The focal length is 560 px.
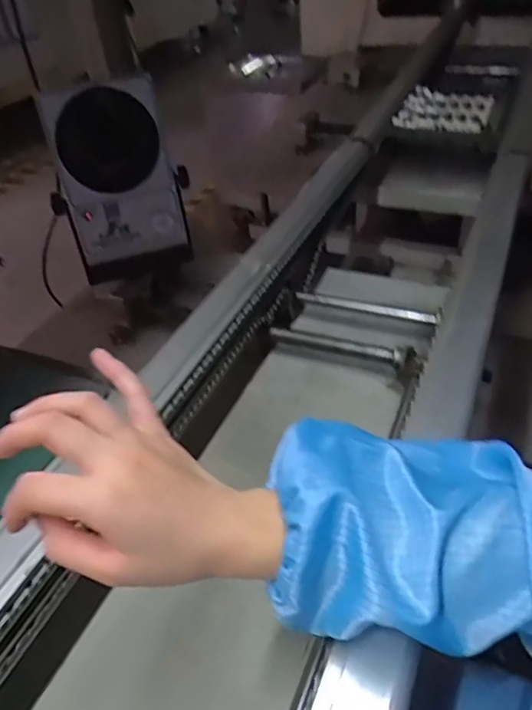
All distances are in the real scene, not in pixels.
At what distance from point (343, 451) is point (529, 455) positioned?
1.335 m

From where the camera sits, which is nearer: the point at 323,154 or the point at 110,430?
the point at 110,430

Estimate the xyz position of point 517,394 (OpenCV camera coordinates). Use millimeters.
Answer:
(658, 103, 1455)

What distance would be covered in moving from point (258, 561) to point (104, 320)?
1.666ft

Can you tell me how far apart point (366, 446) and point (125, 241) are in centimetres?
49.3

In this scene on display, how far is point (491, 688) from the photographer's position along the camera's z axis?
0.504m

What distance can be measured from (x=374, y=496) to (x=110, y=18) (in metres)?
0.712

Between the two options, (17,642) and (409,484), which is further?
(17,642)

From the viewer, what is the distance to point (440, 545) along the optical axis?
30.8 centimetres

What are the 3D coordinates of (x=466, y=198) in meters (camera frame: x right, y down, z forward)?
(0.338, -0.264, 0.938)

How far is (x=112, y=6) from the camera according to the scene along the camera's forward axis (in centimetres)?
72.4

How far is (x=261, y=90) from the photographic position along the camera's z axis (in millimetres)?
1811

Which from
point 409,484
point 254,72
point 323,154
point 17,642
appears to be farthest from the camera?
point 254,72

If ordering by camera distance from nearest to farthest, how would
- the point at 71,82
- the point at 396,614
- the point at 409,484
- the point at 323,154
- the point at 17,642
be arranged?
the point at 396,614
the point at 409,484
the point at 17,642
the point at 71,82
the point at 323,154

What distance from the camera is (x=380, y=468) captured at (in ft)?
1.148

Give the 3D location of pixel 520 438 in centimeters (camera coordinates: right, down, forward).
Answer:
(68.1, 22.5, 149.2)

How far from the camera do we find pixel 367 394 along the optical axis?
65.1cm

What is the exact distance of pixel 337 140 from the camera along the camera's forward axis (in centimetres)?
102.0

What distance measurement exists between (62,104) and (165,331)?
12.12 inches

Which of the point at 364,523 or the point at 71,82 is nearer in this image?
the point at 364,523

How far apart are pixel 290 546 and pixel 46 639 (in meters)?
0.302

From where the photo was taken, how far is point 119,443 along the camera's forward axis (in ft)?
1.017

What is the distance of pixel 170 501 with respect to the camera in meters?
0.303
